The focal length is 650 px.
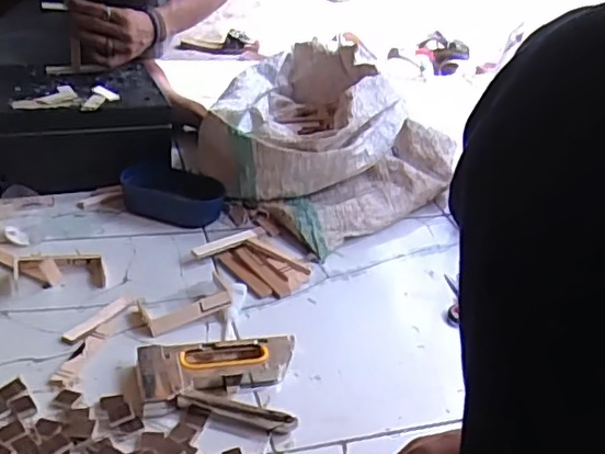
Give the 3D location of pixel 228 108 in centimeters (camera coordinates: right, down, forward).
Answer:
(-11.2, -18.0, 97.4)

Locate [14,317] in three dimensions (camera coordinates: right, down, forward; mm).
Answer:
(-327, 103, 733)

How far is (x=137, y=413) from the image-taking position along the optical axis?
0.623 meters

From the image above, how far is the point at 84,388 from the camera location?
656 millimetres

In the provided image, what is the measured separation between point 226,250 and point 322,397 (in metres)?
0.273

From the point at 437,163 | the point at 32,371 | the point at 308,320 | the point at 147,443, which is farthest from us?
the point at 437,163

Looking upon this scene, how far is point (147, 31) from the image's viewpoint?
3.376ft

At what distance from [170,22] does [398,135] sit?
440 millimetres

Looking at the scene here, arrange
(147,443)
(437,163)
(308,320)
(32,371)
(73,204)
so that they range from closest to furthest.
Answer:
1. (147,443)
2. (32,371)
3. (308,320)
4. (73,204)
5. (437,163)

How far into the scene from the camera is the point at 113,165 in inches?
38.12

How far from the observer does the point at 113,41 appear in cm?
100.1

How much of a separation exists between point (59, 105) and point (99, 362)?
408mm

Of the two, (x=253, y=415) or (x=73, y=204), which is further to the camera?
(x=73, y=204)

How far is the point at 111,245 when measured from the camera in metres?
0.868

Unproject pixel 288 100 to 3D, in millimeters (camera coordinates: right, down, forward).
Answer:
(-26, -239, 1219)

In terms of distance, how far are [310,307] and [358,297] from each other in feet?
0.229

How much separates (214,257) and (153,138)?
230 mm

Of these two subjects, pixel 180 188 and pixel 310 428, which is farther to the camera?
pixel 180 188

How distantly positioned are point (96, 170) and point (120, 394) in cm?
42.0

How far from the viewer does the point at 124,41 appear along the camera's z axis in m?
1.004

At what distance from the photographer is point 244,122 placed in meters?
1.094

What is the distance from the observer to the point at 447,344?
2.563 ft

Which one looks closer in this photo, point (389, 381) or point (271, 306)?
point (389, 381)
